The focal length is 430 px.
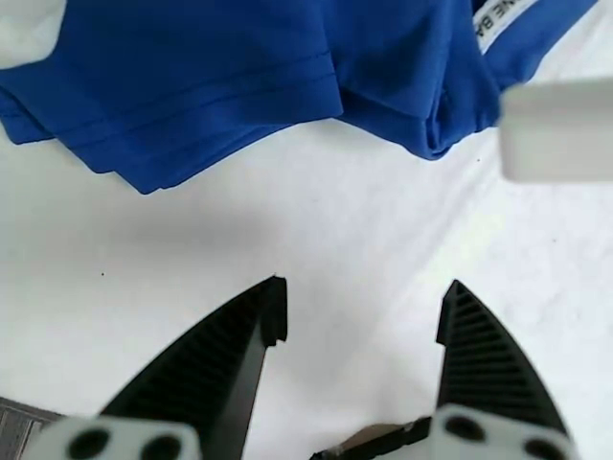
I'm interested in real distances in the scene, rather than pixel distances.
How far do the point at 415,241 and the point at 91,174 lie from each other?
0.435 ft

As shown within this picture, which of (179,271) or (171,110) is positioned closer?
(171,110)

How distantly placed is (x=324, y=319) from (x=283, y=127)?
90 millimetres

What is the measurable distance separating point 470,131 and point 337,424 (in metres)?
0.17

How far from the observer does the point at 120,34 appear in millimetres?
132

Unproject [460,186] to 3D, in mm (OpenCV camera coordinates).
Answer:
(61, -17, 171)

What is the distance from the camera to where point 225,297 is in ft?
0.64

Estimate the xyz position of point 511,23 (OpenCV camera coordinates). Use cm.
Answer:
(6.2, -6.3, 13.1)

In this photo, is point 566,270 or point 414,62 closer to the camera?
point 414,62

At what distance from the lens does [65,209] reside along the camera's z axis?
17.5 cm

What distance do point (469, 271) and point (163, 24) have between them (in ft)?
0.49

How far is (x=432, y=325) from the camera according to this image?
20.1cm

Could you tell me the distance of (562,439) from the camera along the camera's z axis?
72 millimetres

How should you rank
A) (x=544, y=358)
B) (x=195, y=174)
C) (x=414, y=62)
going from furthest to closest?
(x=544, y=358) → (x=195, y=174) → (x=414, y=62)

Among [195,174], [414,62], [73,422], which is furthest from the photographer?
[195,174]

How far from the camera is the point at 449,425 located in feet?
0.25

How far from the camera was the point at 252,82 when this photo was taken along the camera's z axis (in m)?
0.13

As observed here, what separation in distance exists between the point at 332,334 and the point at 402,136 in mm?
107

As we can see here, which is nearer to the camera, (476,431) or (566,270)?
(476,431)

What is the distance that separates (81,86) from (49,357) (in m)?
0.14

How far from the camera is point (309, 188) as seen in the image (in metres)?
0.17

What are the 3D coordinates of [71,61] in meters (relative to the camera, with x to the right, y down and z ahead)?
(-0.074, -0.053, 0.136)

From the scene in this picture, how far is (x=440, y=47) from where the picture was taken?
115 millimetres
